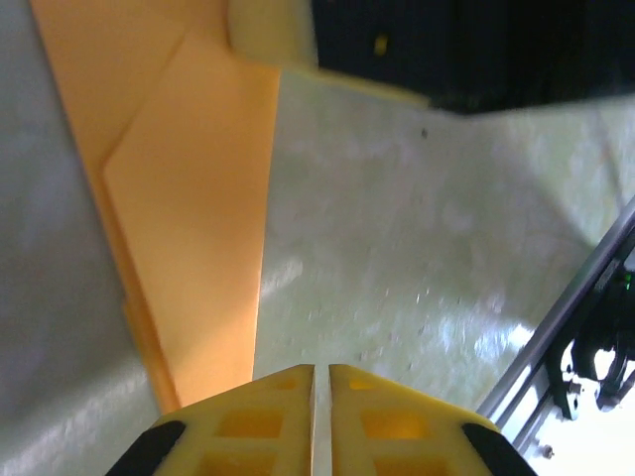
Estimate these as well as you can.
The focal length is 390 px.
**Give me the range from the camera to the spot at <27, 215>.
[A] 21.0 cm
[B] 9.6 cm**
B

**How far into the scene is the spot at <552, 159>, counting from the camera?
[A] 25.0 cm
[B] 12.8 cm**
A

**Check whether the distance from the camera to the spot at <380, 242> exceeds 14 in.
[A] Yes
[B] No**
B

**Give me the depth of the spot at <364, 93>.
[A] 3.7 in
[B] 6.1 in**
B

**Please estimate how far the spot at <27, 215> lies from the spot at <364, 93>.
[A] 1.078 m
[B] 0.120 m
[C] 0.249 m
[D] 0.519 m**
B

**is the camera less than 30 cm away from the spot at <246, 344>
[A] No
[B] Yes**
B

